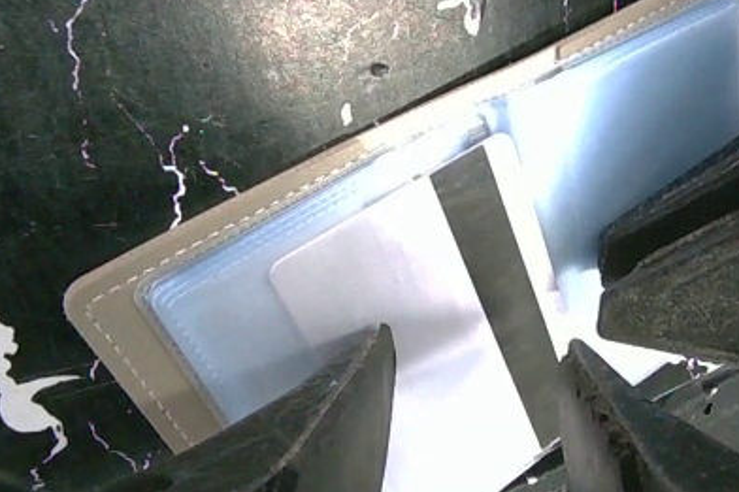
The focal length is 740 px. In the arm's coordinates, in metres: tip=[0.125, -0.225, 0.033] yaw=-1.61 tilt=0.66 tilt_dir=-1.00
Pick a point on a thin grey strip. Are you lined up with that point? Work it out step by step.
Thin grey strip: at (498, 272)
Where the gripper would land if lowered vertically: (444, 322)
Offset right in the picture ≈ 0.014 m
Offset up in the picture ≈ 0.009 m
Picture right, in the arm's axes = (cos(yaw), sin(yaw)) = (cos(-1.61), sin(-1.61)) = (-0.039, -0.999)
Picture up, in the arm's axes = (-sin(yaw), cos(yaw)) = (0.999, -0.039)
Move = offset right × picture right + offset up × picture up = 0.014 × (-0.039, -0.999) + 0.009 × (0.999, -0.039) = (0.008, -0.014) m
New position = tip + move = (0.125, -0.225) + (0.008, -0.014) = (0.133, -0.239) m
Length of the move = √(0.008² + (-0.014)²) = 0.016 m
Lined up (within 0.02 m)? 0.016 < 0.02, so yes
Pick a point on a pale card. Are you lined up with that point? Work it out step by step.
Pale card: at (389, 317)
Where the gripper would land if lowered vertically: (444, 322)
Offset right in the picture ≈ -0.012 m
Offset up in the picture ≈ 0.005 m
Picture right, in the arm's axes = (cos(yaw), sin(yaw)) = (cos(-1.61), sin(-1.61)) = (-0.039, -0.999)
Picture up, in the arm's axes = (-sin(yaw), cos(yaw)) = (0.999, -0.039)
Move = offset right × picture right + offset up × picture up = -0.012 × (-0.039, -0.999) + 0.005 × (0.999, -0.039) = (0.005, 0.012) m
New position = tip + move = (0.125, -0.225) + (0.005, 0.012) = (0.130, -0.213) m
Length of the move = √(0.005² + 0.012²) = 0.013 m
Lined up (within 0.02 m)? 0.013 < 0.02, so yes
